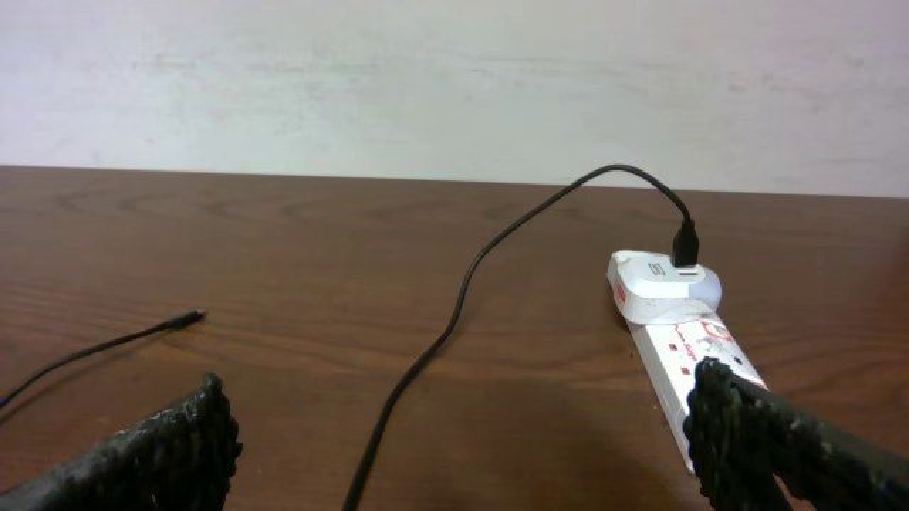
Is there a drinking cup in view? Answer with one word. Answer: No
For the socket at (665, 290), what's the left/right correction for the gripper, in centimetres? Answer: 15.0 centimeters right.
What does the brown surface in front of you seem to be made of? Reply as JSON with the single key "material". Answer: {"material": "wood"}
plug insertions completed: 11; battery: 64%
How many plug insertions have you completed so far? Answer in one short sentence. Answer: I have completed 11 plug insertions so far.
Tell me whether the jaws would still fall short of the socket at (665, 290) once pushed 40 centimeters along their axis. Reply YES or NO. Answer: NO.
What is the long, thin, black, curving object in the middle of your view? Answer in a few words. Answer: A black cable
